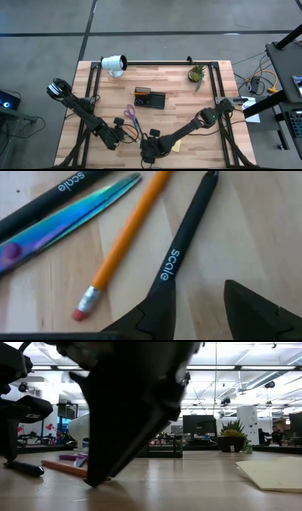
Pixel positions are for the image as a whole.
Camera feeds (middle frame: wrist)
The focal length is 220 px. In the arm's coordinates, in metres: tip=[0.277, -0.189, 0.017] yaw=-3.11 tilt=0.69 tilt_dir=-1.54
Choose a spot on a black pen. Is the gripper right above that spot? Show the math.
Black pen: pixel (189, 223)
Spot straight below the gripper: (199, 292)
Error right in the picture ~ -0.005 m
Error up in the picture ~ 0.037 m
Picture right, in the arm's axes = (cos(yaw), sin(yaw)) = (cos(-3.11), sin(-3.11)) = (-1.000, -0.032)
Picture up, in the arm's axes = (-sin(yaw), cos(yaw)) = (0.032, -1.000)
Move = error right * picture right + error up * picture up = -0.005 * (-1.000, -0.032) + 0.037 * (0.032, -1.000) = (0.006, -0.037) m
Target = tip + move = (0.277, -0.189) + (0.006, -0.037) = (0.283, -0.226) m
Distance to move = sqrt(0.006**2 + (-0.037)**2) = 0.037 m
Lined up (within 0.02 m)? 0.037 >= 0.02, so no
